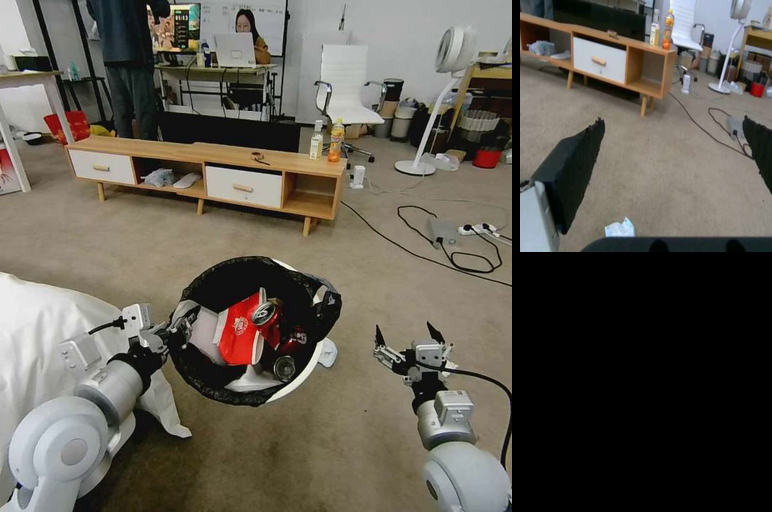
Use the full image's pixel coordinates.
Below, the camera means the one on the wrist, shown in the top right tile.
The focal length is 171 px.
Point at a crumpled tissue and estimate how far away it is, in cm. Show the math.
Position in the image: (620, 228)
Edge pixels: (604, 227), (634, 226)
Size in pixels = √((634 - 604)² + (227 - 226)²) = 30 px
Physical size ≈ 9.6 cm
Distance = focal length × physical size / size in pixels = 171 × 9.6 / 30 = 54.7 cm
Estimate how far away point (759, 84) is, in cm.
261.7
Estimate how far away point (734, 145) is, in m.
1.213
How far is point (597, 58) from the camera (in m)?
1.293
